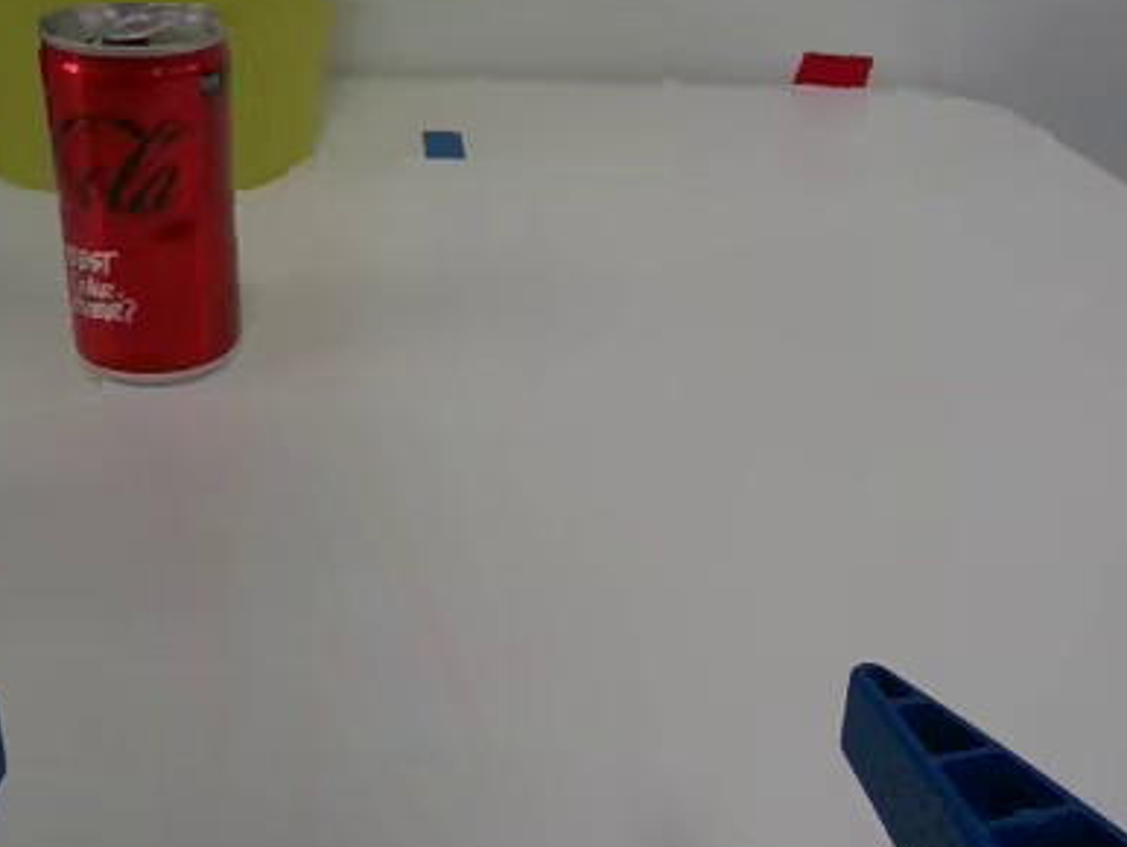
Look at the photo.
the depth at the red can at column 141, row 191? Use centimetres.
approx. 31.8 centimetres
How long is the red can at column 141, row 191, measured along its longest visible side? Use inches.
approx. 4.3 inches
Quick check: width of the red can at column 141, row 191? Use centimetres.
approx. 4.9 centimetres
